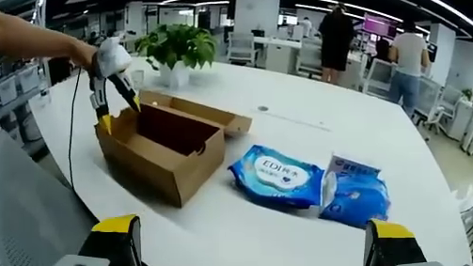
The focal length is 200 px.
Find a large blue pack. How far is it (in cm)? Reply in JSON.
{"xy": [276, 179], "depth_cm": 36.5}
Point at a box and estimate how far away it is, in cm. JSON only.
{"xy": [170, 148], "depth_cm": 46.5}
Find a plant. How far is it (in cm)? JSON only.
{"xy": [172, 43], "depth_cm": 73.1}
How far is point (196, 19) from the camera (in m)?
5.160
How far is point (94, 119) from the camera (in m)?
0.559
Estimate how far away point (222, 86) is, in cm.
90.7
